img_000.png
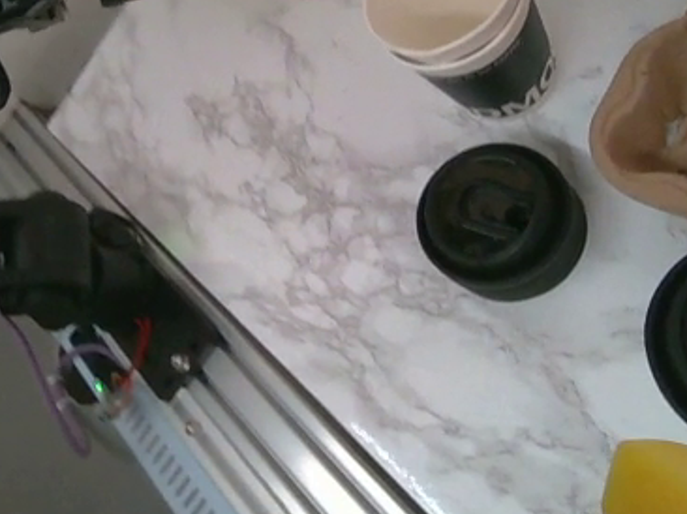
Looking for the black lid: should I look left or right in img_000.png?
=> right
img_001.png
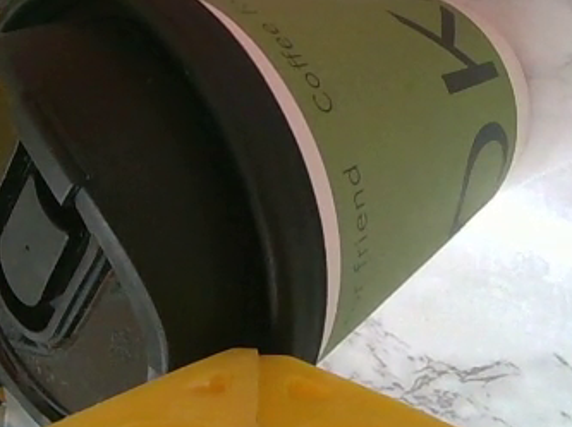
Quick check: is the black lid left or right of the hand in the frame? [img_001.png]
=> left
